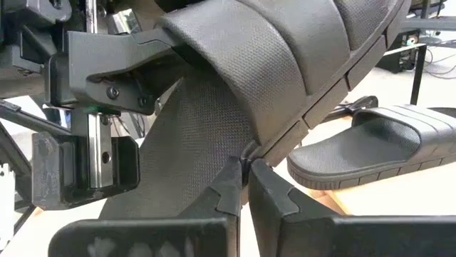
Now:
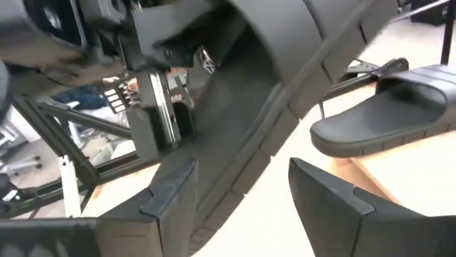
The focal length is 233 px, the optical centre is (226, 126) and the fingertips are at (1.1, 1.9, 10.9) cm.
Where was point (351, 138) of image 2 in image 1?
[328, 169]
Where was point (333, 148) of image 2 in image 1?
[309, 178]
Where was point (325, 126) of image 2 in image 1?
[302, 155]
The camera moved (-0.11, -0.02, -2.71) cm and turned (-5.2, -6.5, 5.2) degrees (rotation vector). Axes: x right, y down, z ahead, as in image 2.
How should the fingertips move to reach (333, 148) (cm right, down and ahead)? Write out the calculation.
In image 1: (309, 178)
Lens distortion: small
Without the rotation = (309, 178) rotated by (5.2, 6.5, -5.2) degrees = (342, 149)
Parallax in x = 342 - 333 = 9 px, too small to triangulate
Depth ≈ 30.2 cm
Right of the camera = (x - centre x) × depth / focal length = (333 - 226) × 30.2 / 233 = 13.9 cm
Down from the camera = (y - centre y) × depth / focal length = (148 - 126) × 30.2 / 233 = 2.9 cm
From the fingertips = (right, down, depth) - fingertips = (13.9, 2.9, 30.2) - (1.1, 1.9, 10.9) = (12.8, 1.0, 19.3) cm
Between the fingers? no
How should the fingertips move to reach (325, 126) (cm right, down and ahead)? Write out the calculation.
In image 1: (302, 155)
Lens distortion: small
Without the rotation = (302, 155) rotated by (5.2, 6.5, -5.2) degrees = (333, 126)
Parallax in x = 333 - 325 = 8 px, too small to triangulate
Depth ≈ 33.3 cm
Right of the camera ≈ 14.3 cm
Down from the camera ≈ 0.0 cm
From the fingertips = (right, down, depth) - fingertips = (14.3, 0.0, 33.3) - (1.1, 1.9, 10.9) = (13.2, -1.9, 22.4) cm
Between the fingers? no
